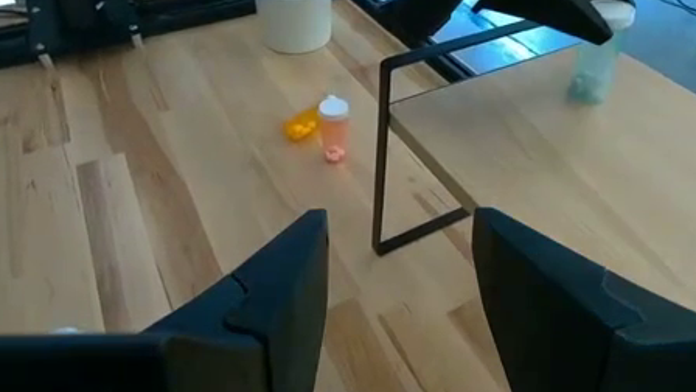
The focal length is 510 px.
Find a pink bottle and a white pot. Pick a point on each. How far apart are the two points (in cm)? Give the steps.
Pink bottle: at (331, 109), depth ≈ 46.0 cm
White pot: at (294, 17), depth ≈ 61.8 cm
Offset in the image plane ≈ 13.5 cm
Depth offset = 61.8 - 46.0 = 15.8 cm
Total distance = √(offset in the image plane² + depth offset²) = √(13.5² + 15.8²) = 20.8 cm
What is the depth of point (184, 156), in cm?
49.6
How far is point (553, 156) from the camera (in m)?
0.291
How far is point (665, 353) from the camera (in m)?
0.050
